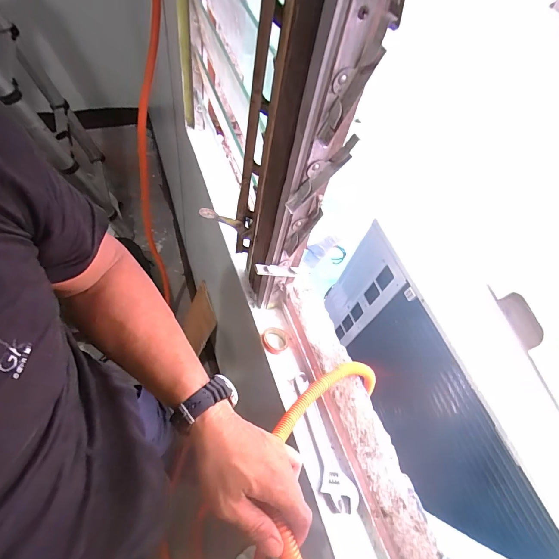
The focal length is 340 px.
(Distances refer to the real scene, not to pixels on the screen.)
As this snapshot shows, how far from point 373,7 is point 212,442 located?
0.383 m

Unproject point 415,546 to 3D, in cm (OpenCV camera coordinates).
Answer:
(19.1, 37.4, 47.4)

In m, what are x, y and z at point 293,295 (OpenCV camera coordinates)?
(0.026, 0.030, 0.649)

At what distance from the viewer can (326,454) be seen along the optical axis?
0.498 metres

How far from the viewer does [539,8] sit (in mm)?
495

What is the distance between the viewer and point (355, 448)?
521 mm

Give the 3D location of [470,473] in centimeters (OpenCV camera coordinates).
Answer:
(41.8, 42.6, 74.2)

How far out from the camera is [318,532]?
0.494m

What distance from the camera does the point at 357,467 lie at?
19.71 inches

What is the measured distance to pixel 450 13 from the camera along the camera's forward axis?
388 mm

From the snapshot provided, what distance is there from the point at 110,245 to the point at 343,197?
0.641 m

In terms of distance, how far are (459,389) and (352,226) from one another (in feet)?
1.631

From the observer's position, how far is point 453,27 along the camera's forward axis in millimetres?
415

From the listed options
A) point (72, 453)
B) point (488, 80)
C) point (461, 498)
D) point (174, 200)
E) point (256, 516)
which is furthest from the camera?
point (174, 200)

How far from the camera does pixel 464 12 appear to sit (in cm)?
41.0

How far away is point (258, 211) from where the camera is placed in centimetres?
49.7

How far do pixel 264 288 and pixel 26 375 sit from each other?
1.281 feet

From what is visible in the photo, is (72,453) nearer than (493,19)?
Yes

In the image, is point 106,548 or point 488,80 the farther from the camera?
point 488,80

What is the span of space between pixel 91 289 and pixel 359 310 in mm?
741

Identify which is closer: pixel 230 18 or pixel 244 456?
pixel 244 456

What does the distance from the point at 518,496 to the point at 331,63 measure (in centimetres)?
76.2

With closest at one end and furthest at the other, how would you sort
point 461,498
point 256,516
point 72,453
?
point 72,453, point 256,516, point 461,498
